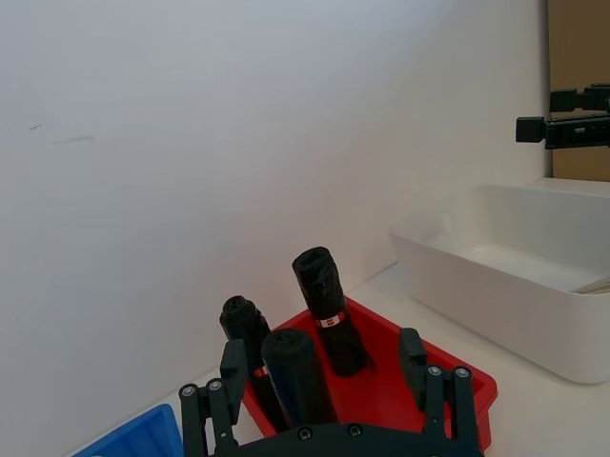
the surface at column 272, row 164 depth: 52.6 centimetres
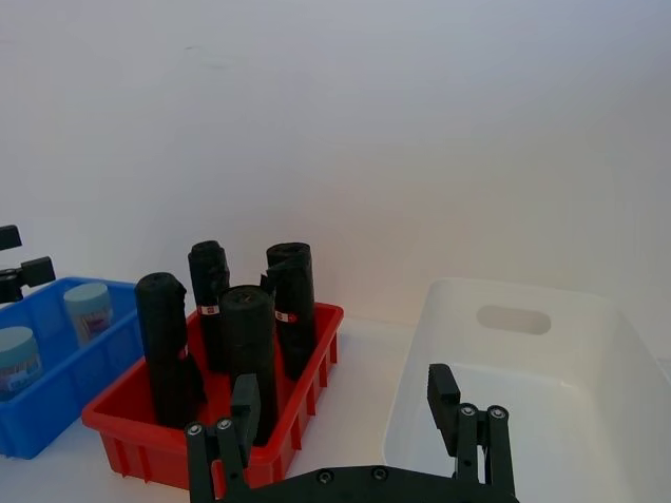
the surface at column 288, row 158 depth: 56.1 centimetres
